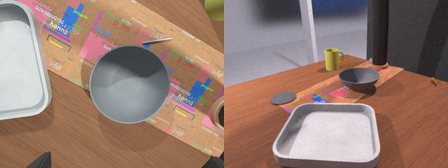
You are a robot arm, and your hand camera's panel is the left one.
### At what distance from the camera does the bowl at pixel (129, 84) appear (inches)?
18.0 in

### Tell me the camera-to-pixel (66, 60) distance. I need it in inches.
17.7 in

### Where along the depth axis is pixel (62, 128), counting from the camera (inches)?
19.0 in

